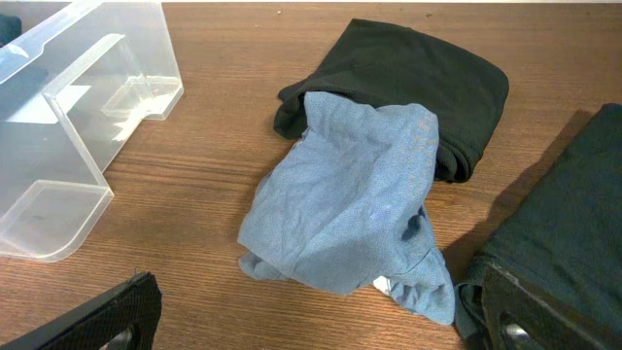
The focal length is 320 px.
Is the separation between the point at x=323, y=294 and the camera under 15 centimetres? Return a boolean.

False

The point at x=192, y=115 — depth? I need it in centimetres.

The point at x=192, y=115 appears at a camera distance of 35.4 centimetres.

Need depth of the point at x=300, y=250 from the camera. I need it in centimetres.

In this image, the depth of the point at x=300, y=250 is roughly 18.6 centimetres.

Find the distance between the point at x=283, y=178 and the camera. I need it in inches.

The estimated depth of the point at x=283, y=178 from the camera is 8.5 inches.

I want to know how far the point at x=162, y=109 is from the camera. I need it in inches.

The estimated depth of the point at x=162, y=109 from the camera is 13.7 inches.

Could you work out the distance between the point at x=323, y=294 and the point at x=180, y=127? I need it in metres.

The distance of the point at x=323, y=294 from the point at x=180, y=127 is about 0.234 metres.

